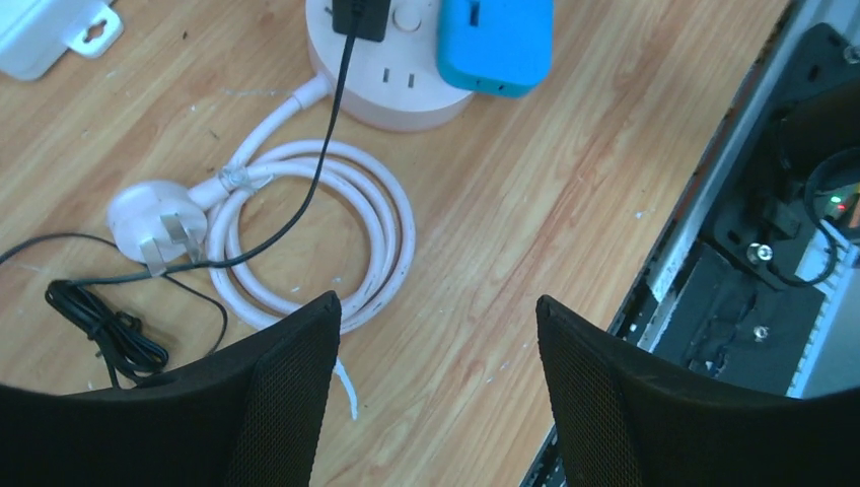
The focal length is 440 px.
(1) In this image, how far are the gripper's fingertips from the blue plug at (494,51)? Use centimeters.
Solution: 13.4 cm
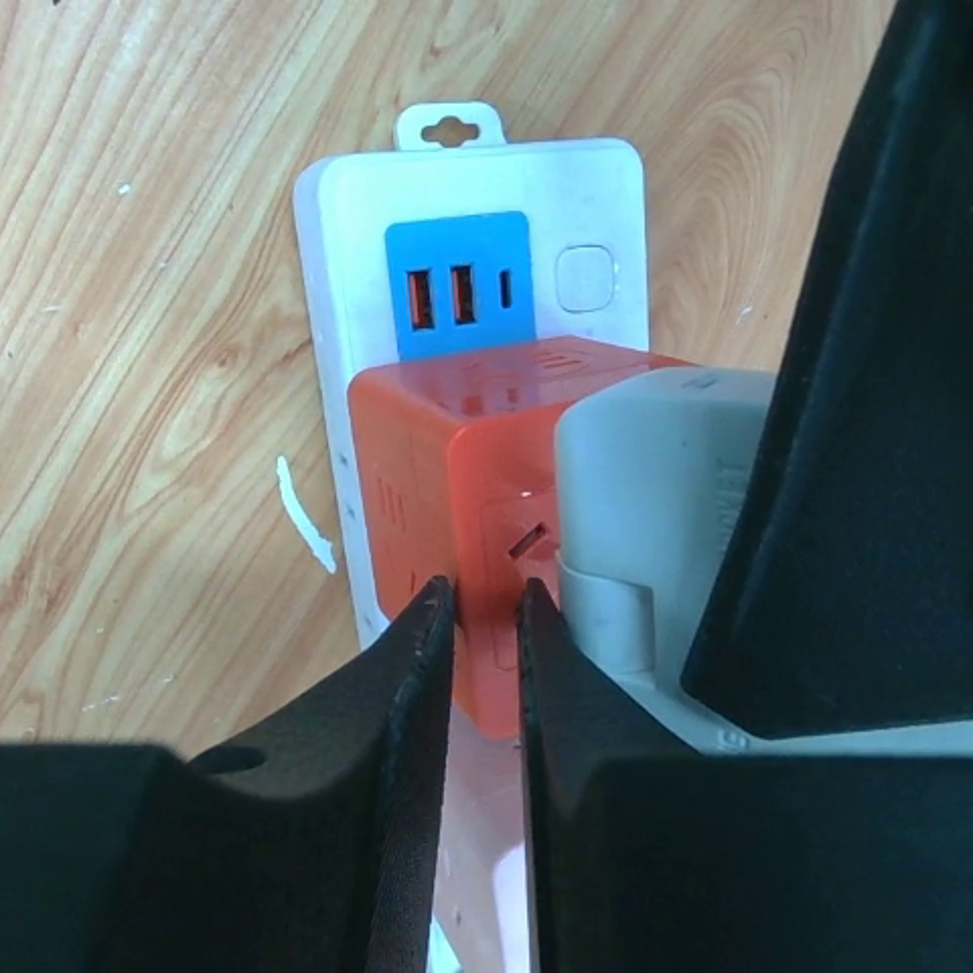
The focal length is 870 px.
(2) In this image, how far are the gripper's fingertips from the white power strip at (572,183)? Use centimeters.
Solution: 9.9 cm
